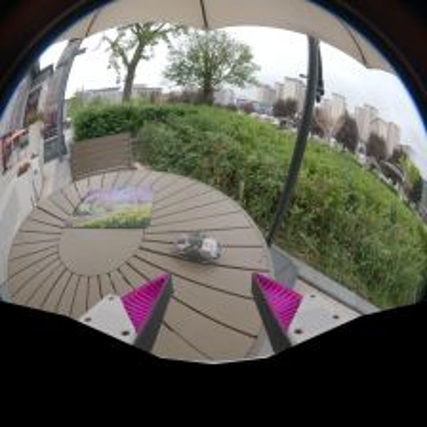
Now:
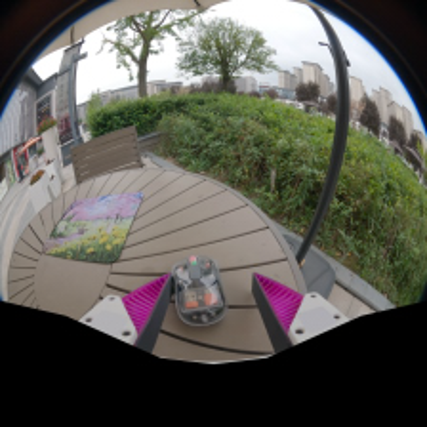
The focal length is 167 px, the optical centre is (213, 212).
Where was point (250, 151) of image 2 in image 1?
[223, 164]
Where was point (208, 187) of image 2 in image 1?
[201, 187]
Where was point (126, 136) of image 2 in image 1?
[121, 141]
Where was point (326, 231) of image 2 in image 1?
[288, 235]
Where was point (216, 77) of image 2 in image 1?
[197, 88]
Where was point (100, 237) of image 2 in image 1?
[128, 213]
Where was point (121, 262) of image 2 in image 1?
[151, 227]
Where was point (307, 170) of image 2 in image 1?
[273, 182]
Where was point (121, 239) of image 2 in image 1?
[147, 214]
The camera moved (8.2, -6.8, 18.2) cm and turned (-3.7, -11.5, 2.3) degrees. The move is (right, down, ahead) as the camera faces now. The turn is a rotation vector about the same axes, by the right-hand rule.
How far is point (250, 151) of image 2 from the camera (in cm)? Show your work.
In image 1: (223, 164)
Lens distortion: too large to triangulate
Estimated depth: about 167.0 cm
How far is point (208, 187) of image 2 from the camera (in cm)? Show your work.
In image 1: (201, 187)
Lens distortion: small
With the camera's turn undone = (201, 187) rotated by (3.7, 11.5, -2.3) degrees = (233, 175)
Parallax in x = 233 - 208 = 25 px
Pixels from centre = 233 - 213 = 20 px
Depth = (focal length * move right - pixels from centre * move ahead) / parallax = (167 * 8.2 - 20 * 18.2) / 25 = (1369.4 - 364) / 25 = 1005.4 / 25 = 40.2 cm
